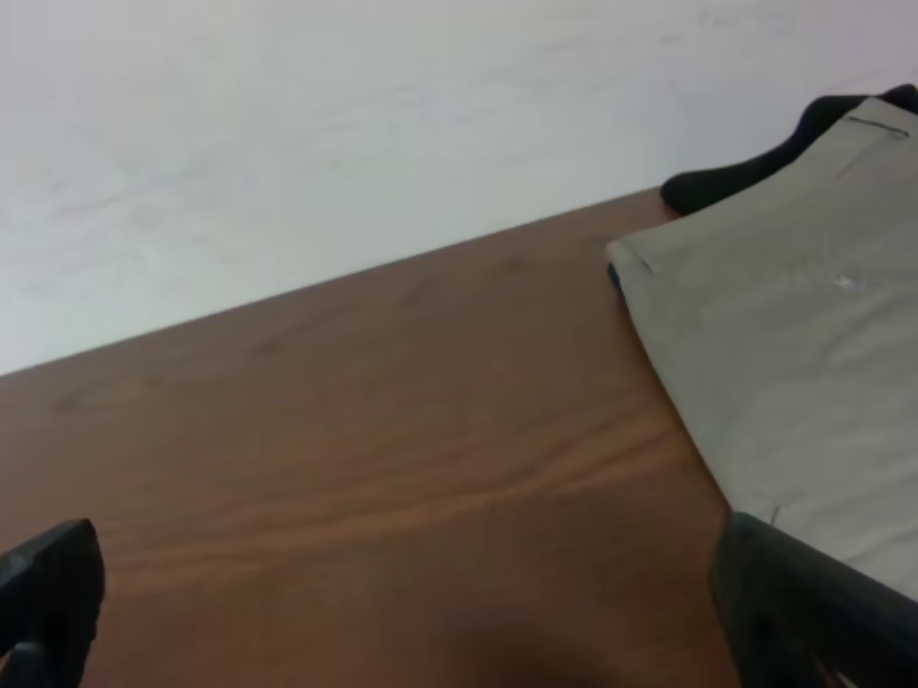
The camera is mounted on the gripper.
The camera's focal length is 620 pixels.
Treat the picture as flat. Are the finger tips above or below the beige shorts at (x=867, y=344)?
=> below
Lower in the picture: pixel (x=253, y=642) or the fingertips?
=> pixel (x=253, y=642)
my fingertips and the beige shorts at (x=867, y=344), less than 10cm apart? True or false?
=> false
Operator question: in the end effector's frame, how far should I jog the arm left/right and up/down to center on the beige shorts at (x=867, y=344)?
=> 21.4cm to the right, 4.9cm down
